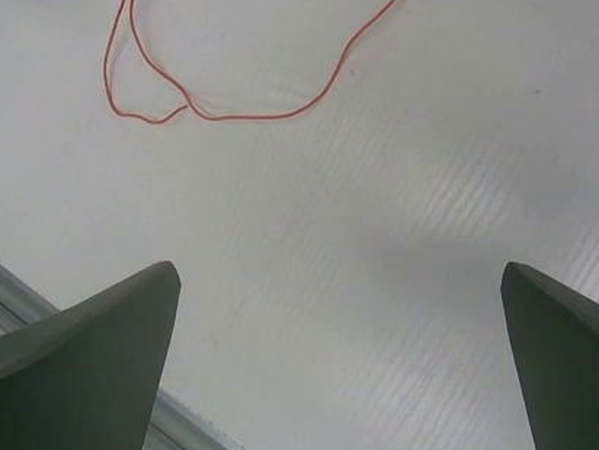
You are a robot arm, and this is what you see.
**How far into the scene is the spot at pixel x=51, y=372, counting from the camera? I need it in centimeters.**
9.0

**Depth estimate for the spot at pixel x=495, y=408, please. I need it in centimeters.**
30.3

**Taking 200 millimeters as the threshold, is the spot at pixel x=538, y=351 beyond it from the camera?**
no

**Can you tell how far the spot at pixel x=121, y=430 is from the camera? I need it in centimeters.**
11.7

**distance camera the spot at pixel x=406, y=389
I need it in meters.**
0.318

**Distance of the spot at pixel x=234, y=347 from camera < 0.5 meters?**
yes

